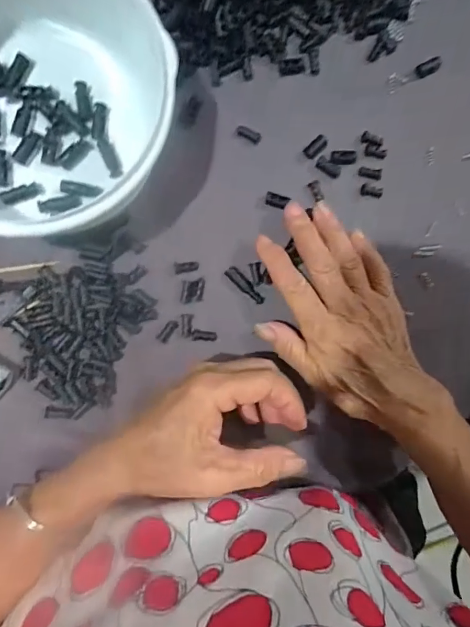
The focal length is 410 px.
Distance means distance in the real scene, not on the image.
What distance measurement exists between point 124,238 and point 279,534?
0.21 m

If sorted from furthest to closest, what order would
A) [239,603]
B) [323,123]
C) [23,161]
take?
[323,123] → [23,161] → [239,603]

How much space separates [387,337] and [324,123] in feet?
0.56

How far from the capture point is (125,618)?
19.2 centimetres

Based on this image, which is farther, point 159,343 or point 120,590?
point 159,343

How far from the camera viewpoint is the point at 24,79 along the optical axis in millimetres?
277

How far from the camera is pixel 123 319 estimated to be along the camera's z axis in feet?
0.96

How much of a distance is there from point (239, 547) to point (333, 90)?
321mm

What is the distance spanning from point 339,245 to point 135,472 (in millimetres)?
200

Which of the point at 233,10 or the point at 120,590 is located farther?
the point at 233,10

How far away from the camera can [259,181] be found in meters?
0.31

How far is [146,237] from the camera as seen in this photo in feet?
0.97

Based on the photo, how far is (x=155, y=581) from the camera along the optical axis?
8.35 inches

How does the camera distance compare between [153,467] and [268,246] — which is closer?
[153,467]

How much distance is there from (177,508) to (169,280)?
15.2 cm

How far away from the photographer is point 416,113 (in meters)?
0.32

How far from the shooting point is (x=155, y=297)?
0.973 feet

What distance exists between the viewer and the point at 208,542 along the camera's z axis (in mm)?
238

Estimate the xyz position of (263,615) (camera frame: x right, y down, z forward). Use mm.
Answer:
(13, 136, 185)

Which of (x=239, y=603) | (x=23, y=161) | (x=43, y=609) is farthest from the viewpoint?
(x=23, y=161)

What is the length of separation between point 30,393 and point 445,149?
1.188 feet

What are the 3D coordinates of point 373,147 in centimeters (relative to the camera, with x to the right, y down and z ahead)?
(10.7, -12.8, 31.7)

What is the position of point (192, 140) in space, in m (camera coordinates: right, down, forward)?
(-0.031, -0.126, 0.299)
